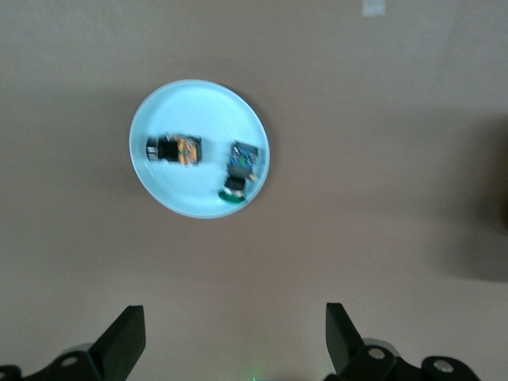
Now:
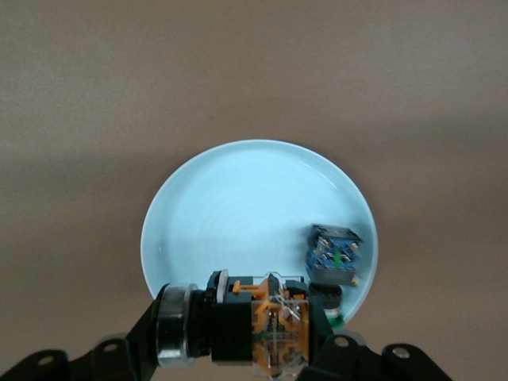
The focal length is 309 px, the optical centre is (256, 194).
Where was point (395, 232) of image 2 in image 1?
[286, 155]
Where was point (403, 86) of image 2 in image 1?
[299, 62]
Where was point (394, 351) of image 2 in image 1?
on the gripper
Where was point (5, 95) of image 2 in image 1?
[57, 28]
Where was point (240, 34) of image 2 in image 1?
[202, 13]
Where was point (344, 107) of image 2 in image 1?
[262, 70]
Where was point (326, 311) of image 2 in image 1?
[233, 191]
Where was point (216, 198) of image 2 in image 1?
[178, 114]
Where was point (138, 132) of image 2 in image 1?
[135, 65]
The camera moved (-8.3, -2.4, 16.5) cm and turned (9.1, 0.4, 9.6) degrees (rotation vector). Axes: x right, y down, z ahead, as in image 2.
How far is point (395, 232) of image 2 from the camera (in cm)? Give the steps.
Match in image 1: (286, 155)
Lens distortion: small
Without the rotation = (286, 155) rotated by (-9.1, -0.4, -9.6) degrees = (281, 200)
Shift in x = 281 − 395 = -114 px
Pixels from centre = 281 − 256 = 25 px
Depth = (focal length × move right − pixels from centre × move ahead) / shift = (309 × (-8.3) − 25 × 16.5) / (-114) = (-2564.7 − 412.5) / (-114) = -2977.2 / (-114) = 26.1 cm
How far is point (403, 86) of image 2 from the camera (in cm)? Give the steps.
Match in image 1: (299, 62)
Lens distortion: small
Without the rotation = (299, 62) rotated by (-9.1, -0.4, -9.6) degrees = (277, 112)
Shift in x = 277 − 403 = -126 px
Pixels from centre = 277 − 256 = 21 px
Depth = (focal length × move right − pixels from centre × move ahead) / shift = (309 × (-8.3) − 21 × 16.5) / (-126) = (-2564.7 − 346.5) / (-126) = -2911.2 / (-126) = 23.1 cm
